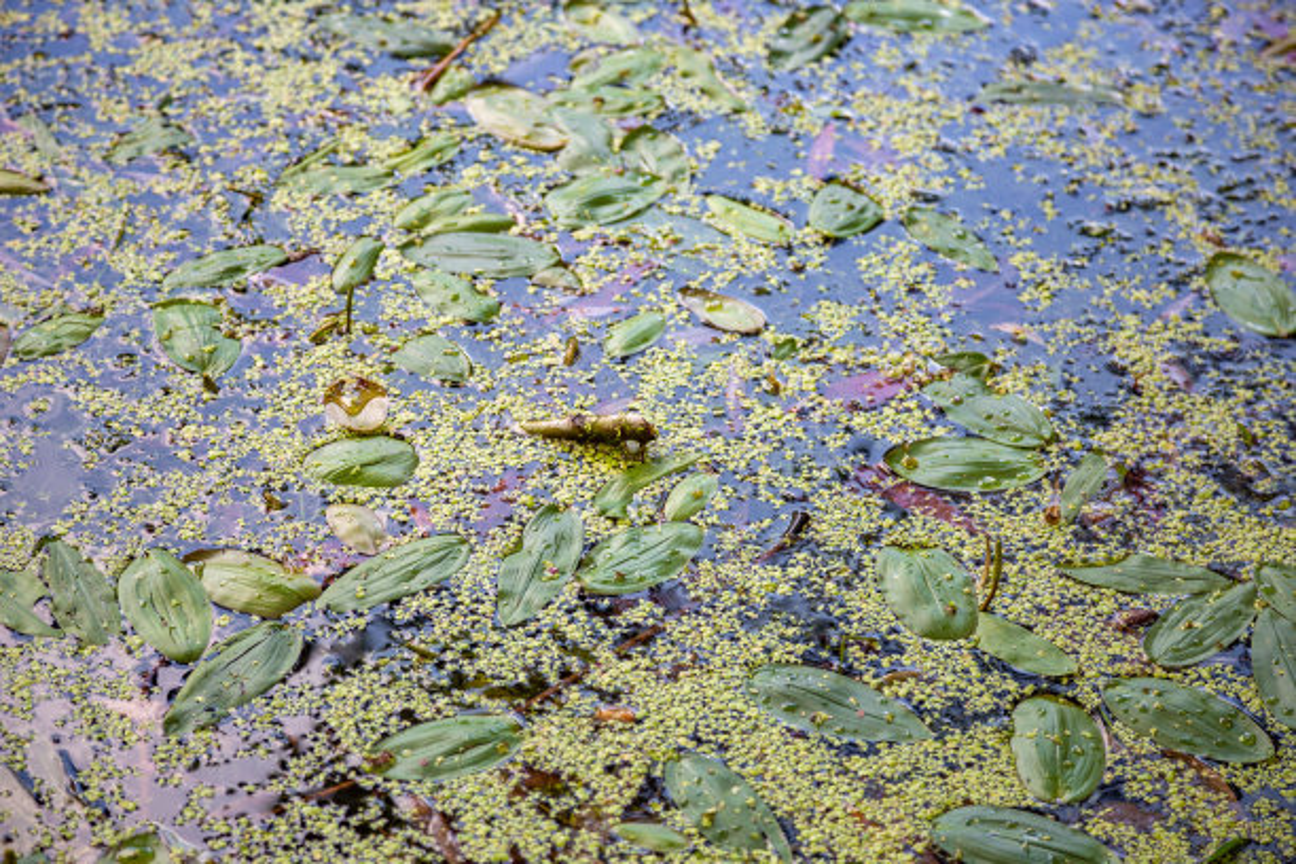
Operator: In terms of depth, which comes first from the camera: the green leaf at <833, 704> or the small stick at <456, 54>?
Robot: The green leaf
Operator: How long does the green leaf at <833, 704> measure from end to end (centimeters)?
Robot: Approx. 8.1 cm
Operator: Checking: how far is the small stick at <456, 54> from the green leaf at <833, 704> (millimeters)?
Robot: Approx. 492 mm
